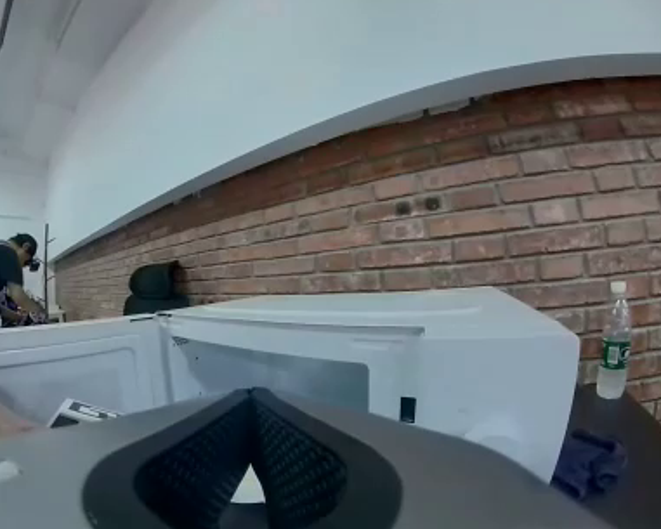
- is the surface at x=405, y=389 further away than 40 centimeters from cam
Yes or no?
= No
- How far apart are the surface at x=209, y=215 and the surface at x=405, y=389 in real space, point to point? (Unit: cm)
= 100.1
- Can you tell me whether the surface at x=160, y=35 or the surface at x=399, y=191 is closer to the camera?
= surface at x=399, y=191
